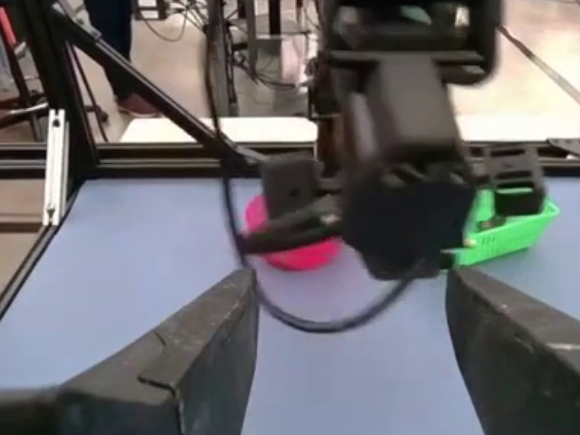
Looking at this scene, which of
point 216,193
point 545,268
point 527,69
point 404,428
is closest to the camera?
point 404,428

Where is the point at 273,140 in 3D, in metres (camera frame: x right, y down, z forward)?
(-0.025, -0.121, 0.777)

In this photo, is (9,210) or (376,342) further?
(9,210)

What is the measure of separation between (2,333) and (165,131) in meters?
0.41

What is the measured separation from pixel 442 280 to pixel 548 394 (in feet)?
1.59

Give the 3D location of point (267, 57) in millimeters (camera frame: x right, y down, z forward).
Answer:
(-131, -941, 2890)

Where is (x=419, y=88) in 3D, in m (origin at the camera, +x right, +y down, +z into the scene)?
(0.054, -0.053, 0.202)

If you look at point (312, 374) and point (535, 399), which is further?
point (312, 374)

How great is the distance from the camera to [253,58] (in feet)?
8.95

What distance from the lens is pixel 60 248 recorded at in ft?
1.95

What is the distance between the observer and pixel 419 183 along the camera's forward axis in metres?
0.20

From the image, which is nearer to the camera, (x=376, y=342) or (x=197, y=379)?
(x=197, y=379)

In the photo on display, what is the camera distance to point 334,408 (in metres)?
0.42

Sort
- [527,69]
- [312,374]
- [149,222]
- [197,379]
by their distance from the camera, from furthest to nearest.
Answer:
[527,69] > [149,222] > [312,374] > [197,379]

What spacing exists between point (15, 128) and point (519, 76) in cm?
288.3

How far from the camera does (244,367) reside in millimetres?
91

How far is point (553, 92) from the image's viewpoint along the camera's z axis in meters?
2.79

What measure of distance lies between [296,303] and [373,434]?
0.516ft

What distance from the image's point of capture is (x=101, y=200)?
67.5 centimetres

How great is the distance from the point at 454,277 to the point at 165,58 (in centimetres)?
314.7

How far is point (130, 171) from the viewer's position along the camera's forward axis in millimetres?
712

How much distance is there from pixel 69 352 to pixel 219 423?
1.491ft

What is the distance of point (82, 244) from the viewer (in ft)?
1.98
